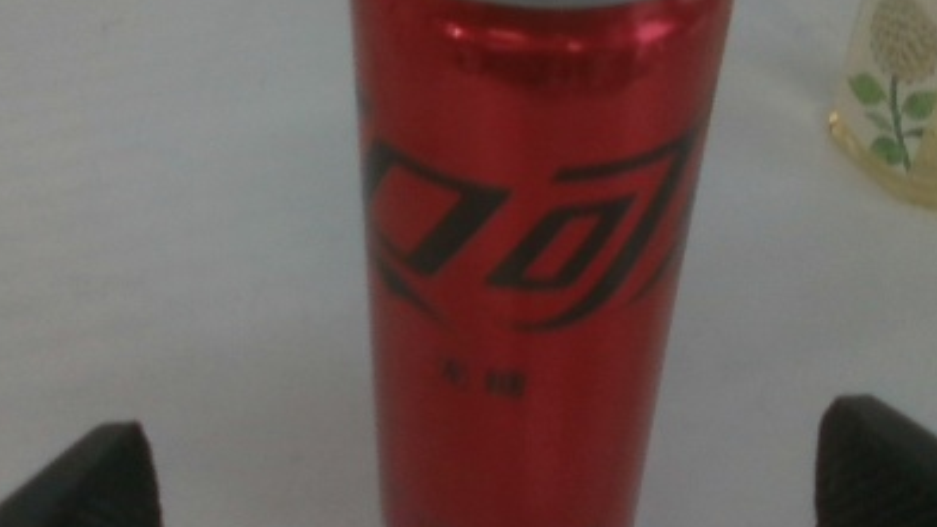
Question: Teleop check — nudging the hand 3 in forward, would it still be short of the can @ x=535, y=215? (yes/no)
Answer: no

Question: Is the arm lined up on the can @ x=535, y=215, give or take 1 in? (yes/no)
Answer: yes

